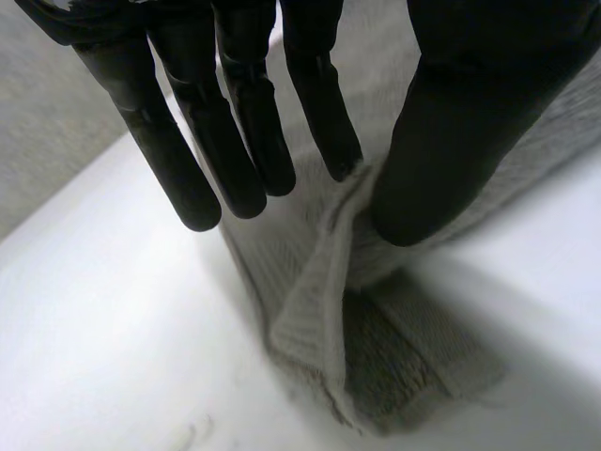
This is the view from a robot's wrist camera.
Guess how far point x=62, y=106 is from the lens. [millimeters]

557mm

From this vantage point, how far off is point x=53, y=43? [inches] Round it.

21in

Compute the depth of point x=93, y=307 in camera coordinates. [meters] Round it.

0.28m

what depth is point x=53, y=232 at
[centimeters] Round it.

46cm

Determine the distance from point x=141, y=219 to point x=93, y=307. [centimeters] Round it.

9cm

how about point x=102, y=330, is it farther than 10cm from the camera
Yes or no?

Yes

